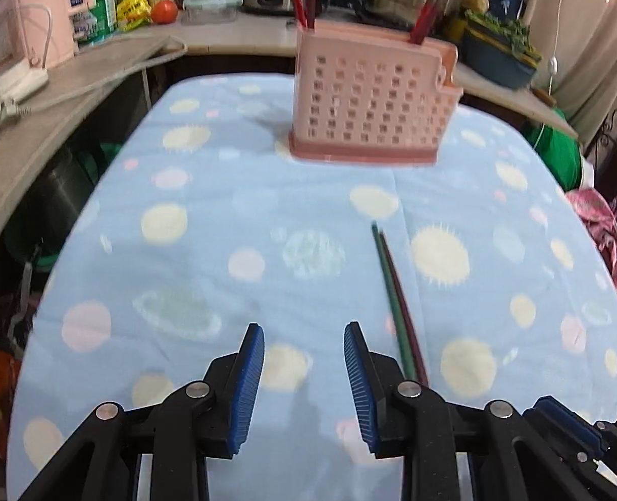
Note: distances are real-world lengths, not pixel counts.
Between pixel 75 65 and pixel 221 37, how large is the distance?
30.4 centimetres

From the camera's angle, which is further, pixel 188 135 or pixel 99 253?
pixel 188 135

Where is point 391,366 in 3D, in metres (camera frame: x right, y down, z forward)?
(0.027, 0.037, 0.092)

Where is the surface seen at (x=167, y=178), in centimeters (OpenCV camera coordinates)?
(-14.8, -7.5, 29.7)

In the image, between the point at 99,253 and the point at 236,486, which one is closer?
the point at 236,486

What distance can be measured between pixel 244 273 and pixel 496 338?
0.726 ft

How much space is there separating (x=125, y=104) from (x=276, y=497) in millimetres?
698

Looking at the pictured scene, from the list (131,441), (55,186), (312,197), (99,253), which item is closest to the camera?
(131,441)

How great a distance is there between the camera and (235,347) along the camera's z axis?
20.5cm

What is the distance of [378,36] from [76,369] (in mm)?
423

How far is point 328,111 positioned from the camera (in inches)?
11.48

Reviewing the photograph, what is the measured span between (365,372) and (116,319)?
0.657 ft

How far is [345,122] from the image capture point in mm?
303

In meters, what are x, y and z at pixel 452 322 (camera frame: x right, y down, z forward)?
(0.119, 0.059, 0.233)

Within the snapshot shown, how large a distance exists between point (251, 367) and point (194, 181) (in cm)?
25.0

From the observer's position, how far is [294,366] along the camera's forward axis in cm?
20.2

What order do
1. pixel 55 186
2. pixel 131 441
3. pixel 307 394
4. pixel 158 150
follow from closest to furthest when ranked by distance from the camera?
pixel 131 441, pixel 307 394, pixel 158 150, pixel 55 186

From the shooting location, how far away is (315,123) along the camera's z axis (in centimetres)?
30.6

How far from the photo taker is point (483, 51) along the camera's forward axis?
57.8 cm

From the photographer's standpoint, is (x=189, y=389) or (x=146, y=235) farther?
(x=146, y=235)

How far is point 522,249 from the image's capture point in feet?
0.95

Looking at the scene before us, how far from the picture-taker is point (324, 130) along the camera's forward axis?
0.31 metres

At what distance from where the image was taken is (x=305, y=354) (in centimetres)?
20.8
